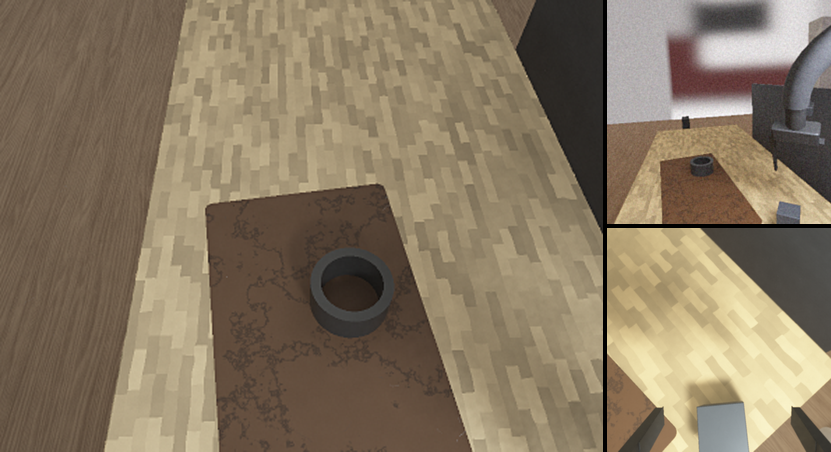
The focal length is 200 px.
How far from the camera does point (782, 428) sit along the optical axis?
0.877 meters

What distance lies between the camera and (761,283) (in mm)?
630

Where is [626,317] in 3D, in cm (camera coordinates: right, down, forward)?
(-15.0, -3.7, 33.7)

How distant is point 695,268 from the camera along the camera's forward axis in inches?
13.83

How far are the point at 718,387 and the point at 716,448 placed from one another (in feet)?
0.286

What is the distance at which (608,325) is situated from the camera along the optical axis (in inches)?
13.22

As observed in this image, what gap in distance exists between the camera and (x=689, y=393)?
0.298 metres

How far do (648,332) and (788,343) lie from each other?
219 millimetres

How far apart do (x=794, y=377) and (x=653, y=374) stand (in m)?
0.209

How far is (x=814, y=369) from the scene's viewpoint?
29.2cm

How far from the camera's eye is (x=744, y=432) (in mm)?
227

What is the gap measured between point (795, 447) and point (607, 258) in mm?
933

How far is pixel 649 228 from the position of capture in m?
0.380

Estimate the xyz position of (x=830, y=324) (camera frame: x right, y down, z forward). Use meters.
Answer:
(0.269, -0.037, 0.479)

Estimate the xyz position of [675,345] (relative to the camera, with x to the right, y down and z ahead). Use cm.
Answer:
(-6.7, 0.8, 31.8)

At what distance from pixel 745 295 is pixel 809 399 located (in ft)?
2.472

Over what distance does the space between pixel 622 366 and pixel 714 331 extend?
0.149m

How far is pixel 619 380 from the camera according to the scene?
30.9 centimetres
